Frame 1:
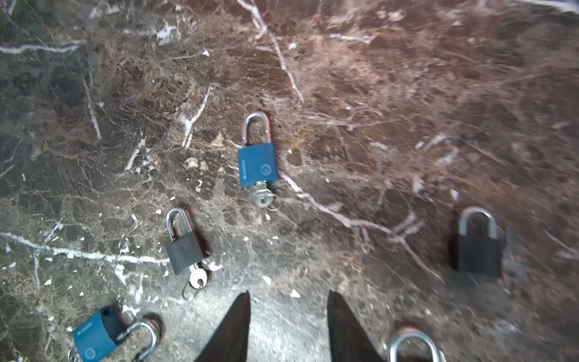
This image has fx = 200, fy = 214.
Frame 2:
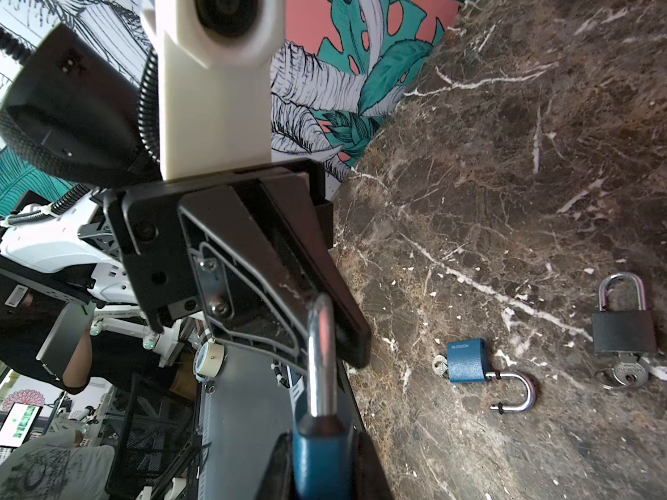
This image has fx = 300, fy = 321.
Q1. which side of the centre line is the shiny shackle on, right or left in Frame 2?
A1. right

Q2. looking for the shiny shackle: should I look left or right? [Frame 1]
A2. left

